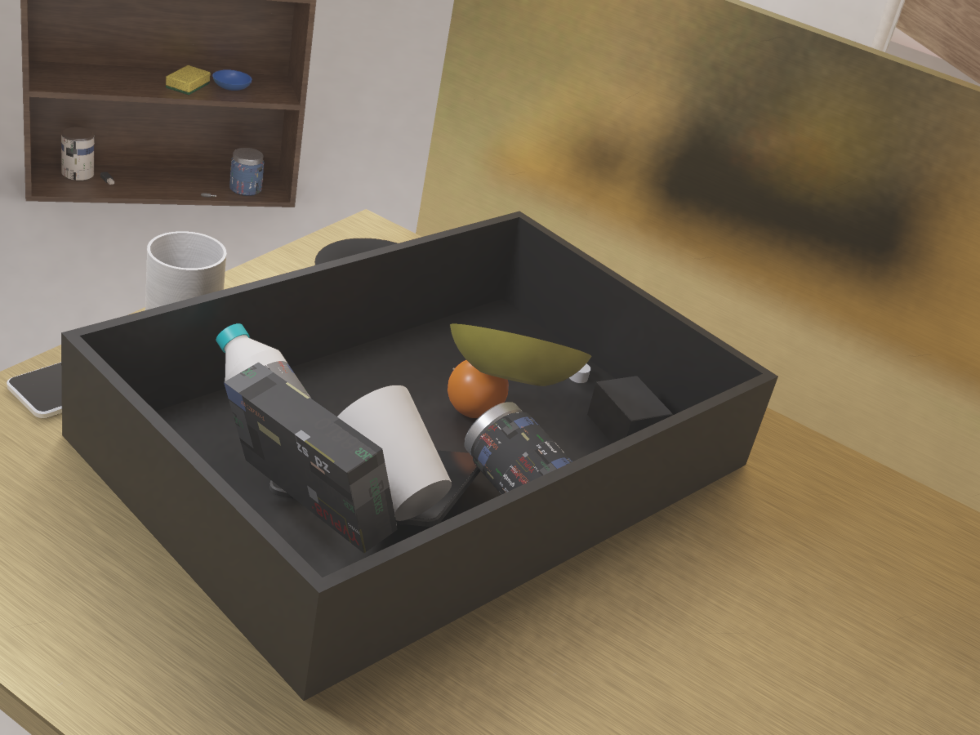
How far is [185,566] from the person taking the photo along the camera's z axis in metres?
1.106

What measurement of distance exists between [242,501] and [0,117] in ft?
8.514

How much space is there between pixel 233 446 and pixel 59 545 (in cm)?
21.0

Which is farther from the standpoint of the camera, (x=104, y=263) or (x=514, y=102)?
(x=104, y=263)

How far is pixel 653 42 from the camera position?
157.7 centimetres

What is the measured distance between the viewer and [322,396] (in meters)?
1.357

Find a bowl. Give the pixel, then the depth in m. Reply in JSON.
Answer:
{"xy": [517, 355], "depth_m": 1.236}

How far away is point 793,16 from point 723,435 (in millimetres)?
1878

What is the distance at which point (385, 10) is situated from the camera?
14.771ft

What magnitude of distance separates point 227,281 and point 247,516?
1.894ft

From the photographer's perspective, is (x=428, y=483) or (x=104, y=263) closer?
(x=428, y=483)

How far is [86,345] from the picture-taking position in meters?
1.156

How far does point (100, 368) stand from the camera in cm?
113.1

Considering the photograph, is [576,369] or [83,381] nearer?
[83,381]

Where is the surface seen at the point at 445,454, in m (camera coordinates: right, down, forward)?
(-0.045, 0.088, 1.283)

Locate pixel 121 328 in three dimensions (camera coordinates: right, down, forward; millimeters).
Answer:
(-350, -37, 1197)

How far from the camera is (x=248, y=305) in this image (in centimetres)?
129.7

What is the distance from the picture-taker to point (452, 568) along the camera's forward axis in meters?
1.067
